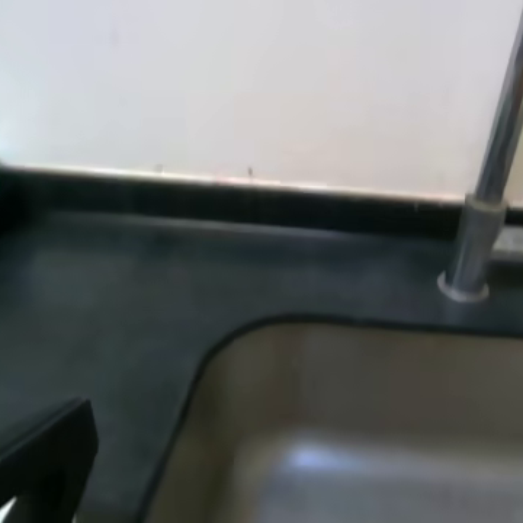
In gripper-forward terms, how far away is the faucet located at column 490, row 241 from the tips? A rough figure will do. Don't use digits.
thirty centimetres
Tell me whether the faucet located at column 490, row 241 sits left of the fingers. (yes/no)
no
